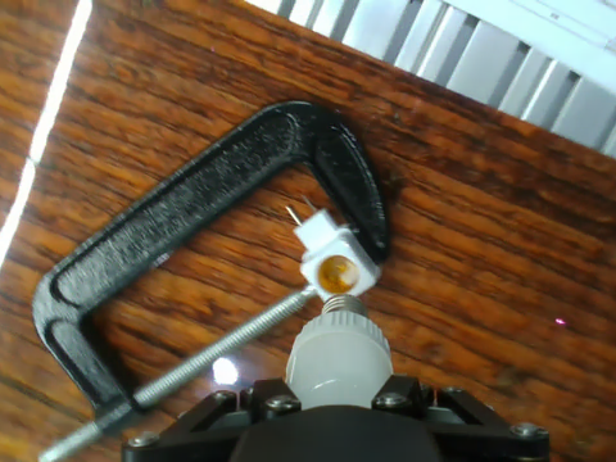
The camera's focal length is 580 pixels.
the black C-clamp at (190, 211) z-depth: 44 cm
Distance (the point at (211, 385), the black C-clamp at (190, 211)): 15 cm
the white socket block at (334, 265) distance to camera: 40 cm
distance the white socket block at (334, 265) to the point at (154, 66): 19 cm
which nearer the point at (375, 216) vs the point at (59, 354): The point at (375, 216)
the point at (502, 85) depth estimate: 40 cm
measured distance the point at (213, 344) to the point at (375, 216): 16 cm
